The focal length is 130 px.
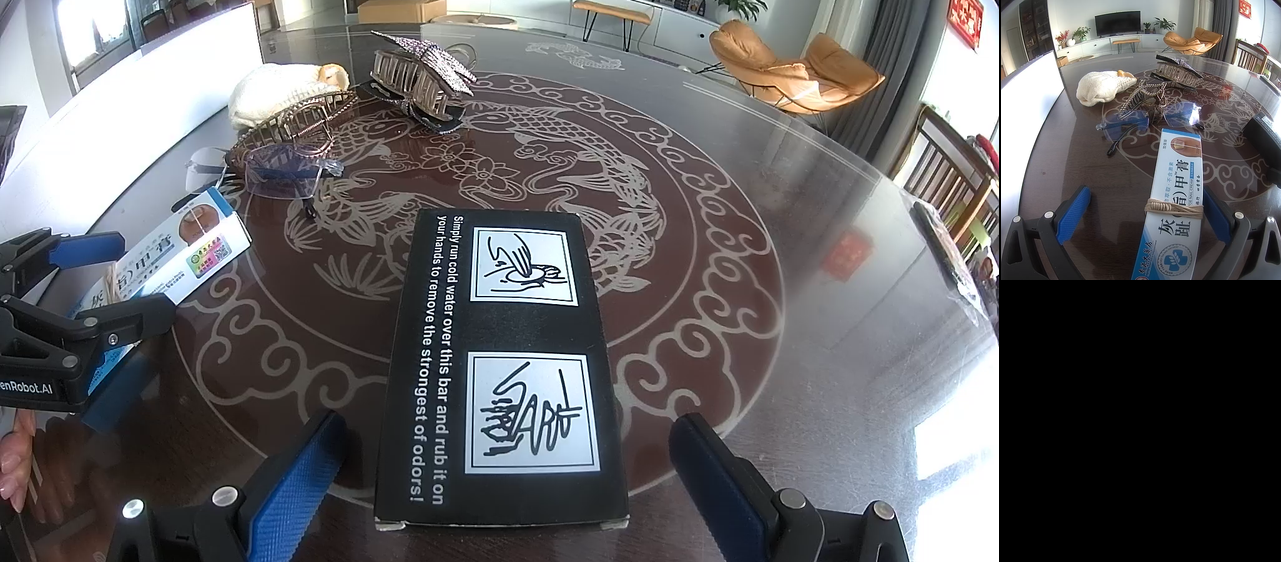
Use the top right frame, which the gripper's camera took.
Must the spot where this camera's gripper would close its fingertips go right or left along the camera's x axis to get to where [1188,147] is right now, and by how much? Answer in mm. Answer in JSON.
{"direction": "right", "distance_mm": 38}

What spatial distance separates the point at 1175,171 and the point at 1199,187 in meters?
0.02

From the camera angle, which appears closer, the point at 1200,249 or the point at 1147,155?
the point at 1200,249

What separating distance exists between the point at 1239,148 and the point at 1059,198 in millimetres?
205

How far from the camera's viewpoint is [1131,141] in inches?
5.49

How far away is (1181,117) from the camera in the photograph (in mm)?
153

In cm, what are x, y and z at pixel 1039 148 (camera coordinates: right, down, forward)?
(-13.4, 0.9, 13.8)

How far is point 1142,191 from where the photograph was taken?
10.5 cm

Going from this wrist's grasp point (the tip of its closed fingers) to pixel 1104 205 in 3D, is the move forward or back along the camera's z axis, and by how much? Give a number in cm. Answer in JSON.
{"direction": "back", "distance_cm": 3.1}

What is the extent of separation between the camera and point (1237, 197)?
9.4 cm

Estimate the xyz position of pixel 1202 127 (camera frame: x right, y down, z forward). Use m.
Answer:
(0.074, -0.016, 0.149)

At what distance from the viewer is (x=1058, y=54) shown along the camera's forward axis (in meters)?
1.87

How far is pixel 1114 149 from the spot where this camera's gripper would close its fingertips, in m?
0.04

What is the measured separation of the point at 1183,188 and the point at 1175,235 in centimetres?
3.3

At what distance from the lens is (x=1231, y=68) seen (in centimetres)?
38.2

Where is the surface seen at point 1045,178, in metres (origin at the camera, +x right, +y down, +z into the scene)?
(-0.103, 0.040, 0.112)

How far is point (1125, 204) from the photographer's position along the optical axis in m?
0.10

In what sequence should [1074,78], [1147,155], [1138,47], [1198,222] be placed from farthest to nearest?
[1138,47] → [1074,78] → [1147,155] → [1198,222]

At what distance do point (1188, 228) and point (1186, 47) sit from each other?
2.00 metres

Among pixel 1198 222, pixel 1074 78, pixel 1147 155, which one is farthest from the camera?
pixel 1074 78

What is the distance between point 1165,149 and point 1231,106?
0.582 feet

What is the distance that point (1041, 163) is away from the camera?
12.4 cm

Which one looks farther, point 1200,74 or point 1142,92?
point 1200,74

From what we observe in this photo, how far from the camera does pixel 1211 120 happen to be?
16.2cm

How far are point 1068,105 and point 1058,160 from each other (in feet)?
0.36

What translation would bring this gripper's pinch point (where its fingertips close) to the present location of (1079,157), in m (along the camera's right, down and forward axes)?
(-0.066, -0.025, 0.000)

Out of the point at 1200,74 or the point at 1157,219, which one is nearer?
the point at 1157,219
